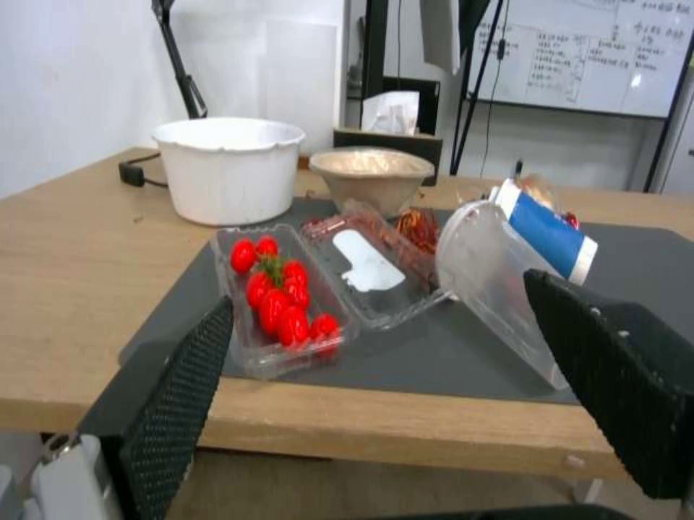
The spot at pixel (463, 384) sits 11 in from the camera.
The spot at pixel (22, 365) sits 10 in from the camera.
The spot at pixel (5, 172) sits 33 in from the camera.
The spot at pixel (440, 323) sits 14 in from the camera.
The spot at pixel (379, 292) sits 13 in from the camera.
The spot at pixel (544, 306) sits 4 in from the camera.
